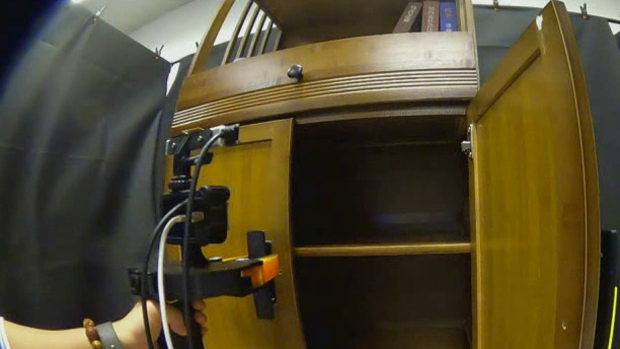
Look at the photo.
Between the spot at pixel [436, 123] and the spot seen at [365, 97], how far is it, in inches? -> 5.1 inches
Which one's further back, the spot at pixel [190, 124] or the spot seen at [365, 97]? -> The spot at pixel [190, 124]
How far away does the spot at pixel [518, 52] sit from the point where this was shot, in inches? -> 8.5 inches
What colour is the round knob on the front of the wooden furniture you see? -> Black
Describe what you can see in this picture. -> A wooden cabinet with its right door open shows empty shelves inside, with a few books at the top, dark curtains behind it, and a hand holding a black and orange gripper device in front of its left door.
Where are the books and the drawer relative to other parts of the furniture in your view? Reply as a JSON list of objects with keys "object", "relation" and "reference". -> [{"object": "books", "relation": "above", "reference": "drawer"}, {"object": "drawer", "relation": "above", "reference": "lower compartment"}]
